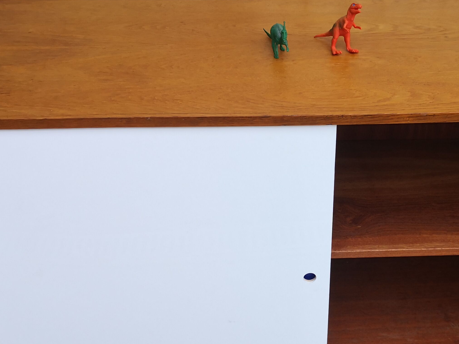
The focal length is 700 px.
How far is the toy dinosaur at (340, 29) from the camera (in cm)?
112.9
